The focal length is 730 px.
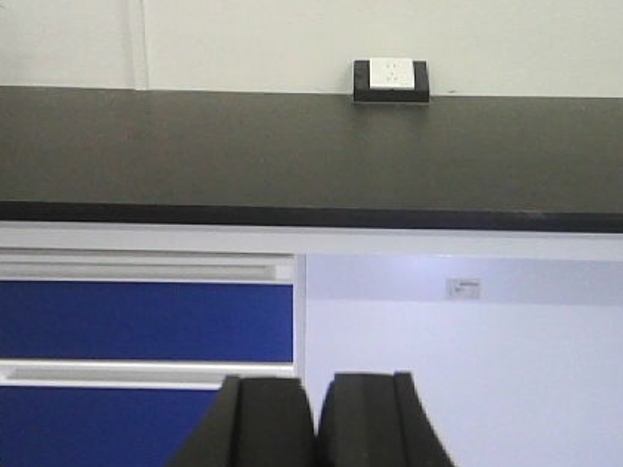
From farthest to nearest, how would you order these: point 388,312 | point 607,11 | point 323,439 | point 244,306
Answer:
point 607,11, point 388,312, point 244,306, point 323,439

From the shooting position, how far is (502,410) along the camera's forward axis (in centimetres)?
132.8

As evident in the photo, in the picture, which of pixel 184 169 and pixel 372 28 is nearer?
pixel 184 169

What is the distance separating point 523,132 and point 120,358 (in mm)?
711

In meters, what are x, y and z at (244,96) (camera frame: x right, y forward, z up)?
(-0.131, 1.451, 0.271)

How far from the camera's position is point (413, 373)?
1.31m

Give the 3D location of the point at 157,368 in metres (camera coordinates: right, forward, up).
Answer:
(-0.195, 0.933, -0.173)

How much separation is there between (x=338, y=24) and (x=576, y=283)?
67.4cm

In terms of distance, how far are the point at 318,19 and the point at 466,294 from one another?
0.62 m

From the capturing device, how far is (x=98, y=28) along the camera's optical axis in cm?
147.6

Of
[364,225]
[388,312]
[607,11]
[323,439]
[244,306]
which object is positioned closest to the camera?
[323,439]

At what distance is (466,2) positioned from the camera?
1433mm

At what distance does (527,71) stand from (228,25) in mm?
606

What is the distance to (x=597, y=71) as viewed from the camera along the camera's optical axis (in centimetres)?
147.1

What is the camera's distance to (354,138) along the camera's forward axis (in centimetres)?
113.2

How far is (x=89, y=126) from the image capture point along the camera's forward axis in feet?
3.87

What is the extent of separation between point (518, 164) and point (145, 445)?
62.7 cm

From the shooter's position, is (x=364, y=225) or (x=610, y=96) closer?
(x=364, y=225)

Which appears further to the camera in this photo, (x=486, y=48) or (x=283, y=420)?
(x=486, y=48)

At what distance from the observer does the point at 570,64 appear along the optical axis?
1.47 metres

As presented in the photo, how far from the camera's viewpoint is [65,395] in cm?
94.6

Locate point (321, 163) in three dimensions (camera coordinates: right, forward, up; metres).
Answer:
(0.015, 1.000, 0.096)

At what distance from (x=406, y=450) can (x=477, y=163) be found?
0.95 meters
